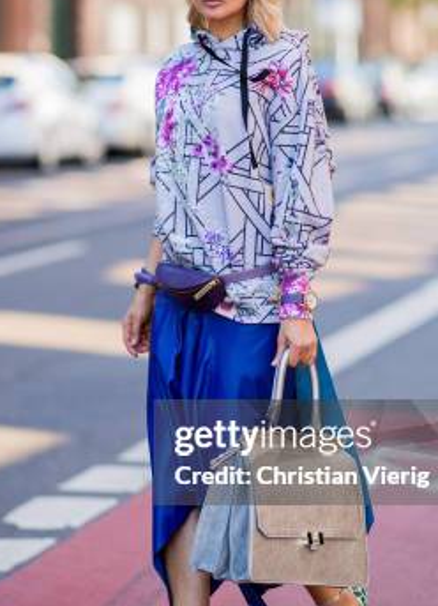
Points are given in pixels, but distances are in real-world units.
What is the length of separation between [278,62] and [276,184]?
26cm

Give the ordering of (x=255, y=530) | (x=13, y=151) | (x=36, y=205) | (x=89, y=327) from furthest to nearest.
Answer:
(x=13, y=151) → (x=36, y=205) → (x=89, y=327) → (x=255, y=530)

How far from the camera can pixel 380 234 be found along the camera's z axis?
2078 cm

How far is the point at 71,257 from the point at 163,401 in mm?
13302

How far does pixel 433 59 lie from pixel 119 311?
218ft

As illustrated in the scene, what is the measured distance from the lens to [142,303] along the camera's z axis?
5.36m

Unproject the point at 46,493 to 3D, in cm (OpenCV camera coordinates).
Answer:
(-60, 66, 828)

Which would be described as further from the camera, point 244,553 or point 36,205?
point 36,205

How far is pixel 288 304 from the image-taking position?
511 cm

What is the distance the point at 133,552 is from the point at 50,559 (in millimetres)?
265

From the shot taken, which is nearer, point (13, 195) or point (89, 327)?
point (89, 327)

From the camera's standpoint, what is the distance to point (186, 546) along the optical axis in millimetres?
5230

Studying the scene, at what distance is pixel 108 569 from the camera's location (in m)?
7.02

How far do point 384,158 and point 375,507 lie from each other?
29.0 meters

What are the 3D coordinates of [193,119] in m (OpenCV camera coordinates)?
(-0.06, -0.40, 5.17)

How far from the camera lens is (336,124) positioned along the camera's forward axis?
55.7 m

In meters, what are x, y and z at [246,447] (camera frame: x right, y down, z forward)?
(0.06, 0.30, 5.04)

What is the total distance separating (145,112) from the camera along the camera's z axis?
118ft

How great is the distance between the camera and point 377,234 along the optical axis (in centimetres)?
2080

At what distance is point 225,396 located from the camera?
5.18 meters

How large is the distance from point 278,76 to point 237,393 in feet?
2.25

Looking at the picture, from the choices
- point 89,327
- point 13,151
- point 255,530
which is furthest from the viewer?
point 13,151

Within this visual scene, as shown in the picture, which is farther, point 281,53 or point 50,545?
point 50,545
